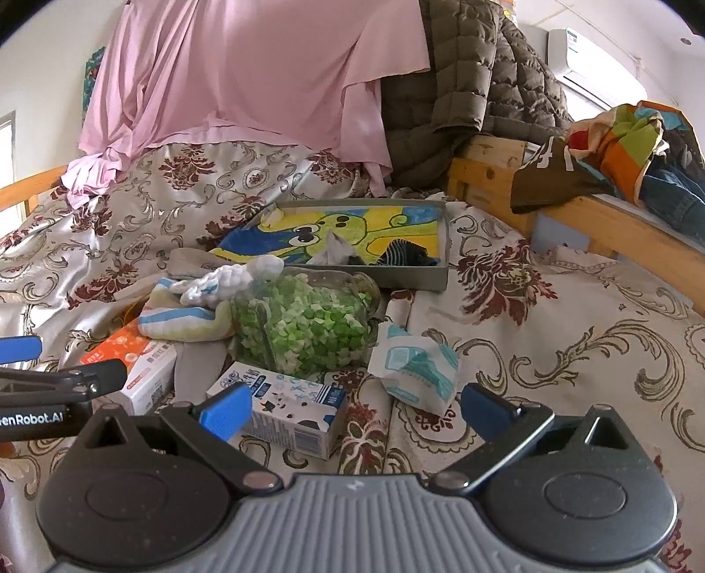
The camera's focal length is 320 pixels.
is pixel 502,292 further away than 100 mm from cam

Yes

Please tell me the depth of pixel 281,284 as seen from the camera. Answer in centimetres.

35.4 cm

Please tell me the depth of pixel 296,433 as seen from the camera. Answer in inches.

9.1 in

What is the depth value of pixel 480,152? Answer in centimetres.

65.6 cm

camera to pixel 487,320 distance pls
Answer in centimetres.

32.3 cm

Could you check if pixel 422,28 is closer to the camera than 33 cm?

No

